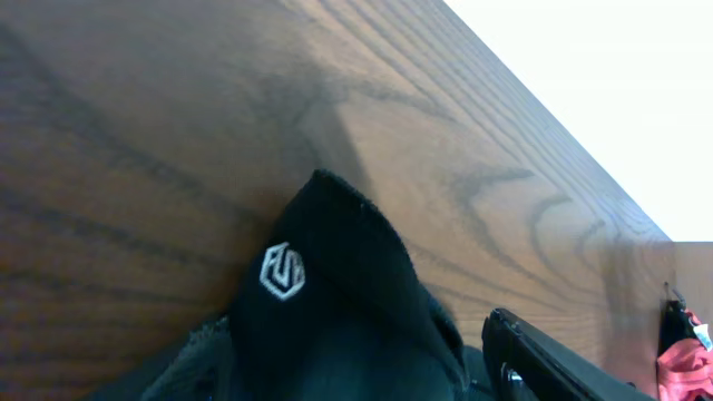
Of pixel (x=693, y=214) and pixel (x=223, y=352), the one farther from the camera is pixel (x=693, y=214).
Pixel (x=300, y=292) has a depth from the camera of 9.1 cm.
In this image, the depth of pixel (x=670, y=297) is roughly 70.4 cm.
Pixel (x=342, y=119) is at a depth of 13.6 cm.
The direct distance between pixel (x=342, y=119) and pixel (x=223, y=352) works out to 9.0 cm.
Between pixel (x=300, y=292) and pixel (x=246, y=227), the distance is 2.8 cm.
As the crow flies, pixel (x=670, y=297) to pixel (x=541, y=32) is 76.2 cm.
Pixel (x=541, y=32) sits 21.1 cm from the camera.
